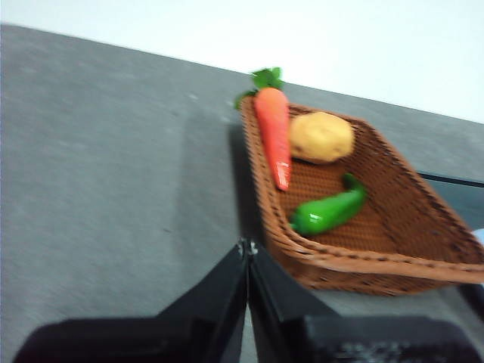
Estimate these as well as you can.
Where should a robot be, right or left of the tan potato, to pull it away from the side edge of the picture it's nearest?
left

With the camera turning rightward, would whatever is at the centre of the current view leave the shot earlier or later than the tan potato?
earlier

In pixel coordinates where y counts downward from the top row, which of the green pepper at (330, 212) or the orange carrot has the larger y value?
the green pepper

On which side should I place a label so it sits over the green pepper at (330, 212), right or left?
right

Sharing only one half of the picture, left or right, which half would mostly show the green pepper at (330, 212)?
right

